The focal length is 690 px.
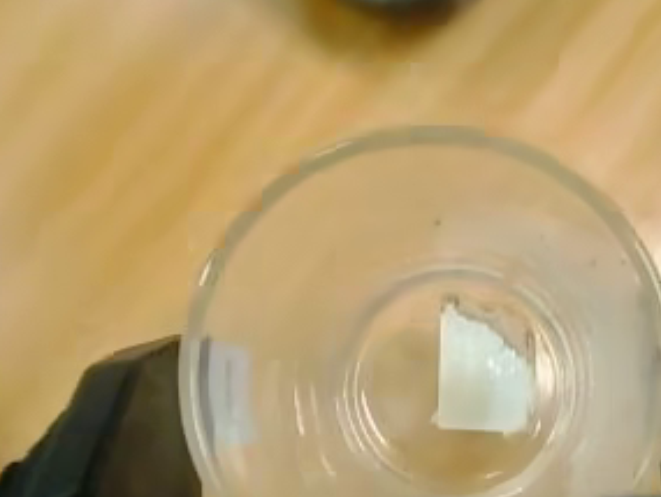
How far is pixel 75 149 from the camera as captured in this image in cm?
26.1

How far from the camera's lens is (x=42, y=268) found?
0.252 meters

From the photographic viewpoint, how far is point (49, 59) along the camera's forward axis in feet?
0.894

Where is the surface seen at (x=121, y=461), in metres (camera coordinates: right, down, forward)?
(-0.027, 0.027, 0.090)

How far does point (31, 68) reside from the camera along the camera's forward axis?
0.273 meters

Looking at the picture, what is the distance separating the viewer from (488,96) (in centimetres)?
23.7

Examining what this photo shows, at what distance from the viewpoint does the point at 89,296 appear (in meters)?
0.246

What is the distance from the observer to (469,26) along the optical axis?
0.803 feet

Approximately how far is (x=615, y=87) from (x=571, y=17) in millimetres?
29

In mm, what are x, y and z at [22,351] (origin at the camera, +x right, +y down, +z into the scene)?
(-103, 36, 245)

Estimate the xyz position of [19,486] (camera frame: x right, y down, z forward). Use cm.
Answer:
(-3.6, 2.8, 8.2)

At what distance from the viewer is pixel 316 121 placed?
0.246 meters

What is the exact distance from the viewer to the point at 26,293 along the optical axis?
0.251m
